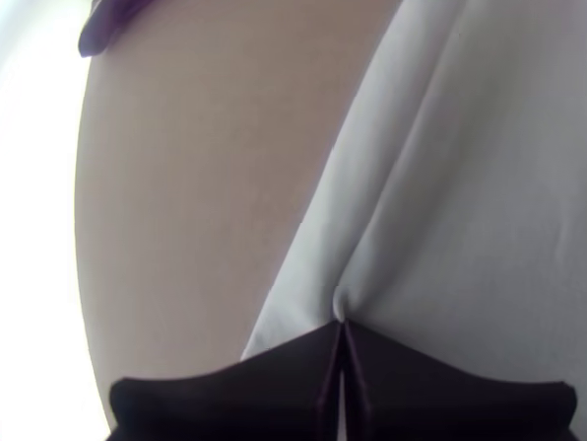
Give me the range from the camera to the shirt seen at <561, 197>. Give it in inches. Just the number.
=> 3.0
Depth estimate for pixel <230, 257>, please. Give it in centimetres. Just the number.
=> 13.1
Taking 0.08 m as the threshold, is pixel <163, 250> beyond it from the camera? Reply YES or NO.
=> YES
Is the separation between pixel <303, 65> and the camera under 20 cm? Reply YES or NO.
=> YES
